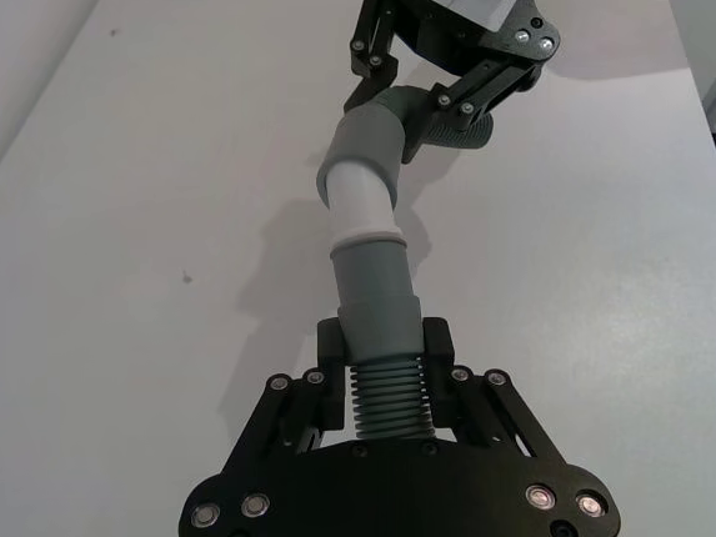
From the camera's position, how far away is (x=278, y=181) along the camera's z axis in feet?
1.076

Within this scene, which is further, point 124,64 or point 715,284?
point 124,64

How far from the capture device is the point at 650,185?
29.8 centimetres

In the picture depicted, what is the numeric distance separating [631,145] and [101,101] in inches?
14.76

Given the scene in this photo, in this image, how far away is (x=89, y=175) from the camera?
1.077ft

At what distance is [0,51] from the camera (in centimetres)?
34.0

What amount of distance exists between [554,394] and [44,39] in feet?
1.402

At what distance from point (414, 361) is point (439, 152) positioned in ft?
0.665

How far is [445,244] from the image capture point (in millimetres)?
287

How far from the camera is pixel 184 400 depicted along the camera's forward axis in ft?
0.782

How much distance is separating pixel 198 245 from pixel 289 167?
0.082 meters

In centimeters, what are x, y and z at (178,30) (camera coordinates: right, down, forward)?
(-14.8, -19.6, 40.8)

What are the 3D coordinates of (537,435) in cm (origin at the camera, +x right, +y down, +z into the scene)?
(4.8, 4.4, 12.8)

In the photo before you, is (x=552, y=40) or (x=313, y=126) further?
(x=313, y=126)

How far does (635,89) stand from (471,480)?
0.335 m

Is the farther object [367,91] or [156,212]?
[156,212]

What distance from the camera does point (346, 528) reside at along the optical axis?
3.82 inches

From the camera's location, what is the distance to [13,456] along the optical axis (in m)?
0.218

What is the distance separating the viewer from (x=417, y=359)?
15.1 cm

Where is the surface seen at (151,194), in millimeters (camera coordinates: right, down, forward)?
(-134, -48, 321)

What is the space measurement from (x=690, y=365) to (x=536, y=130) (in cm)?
17.1
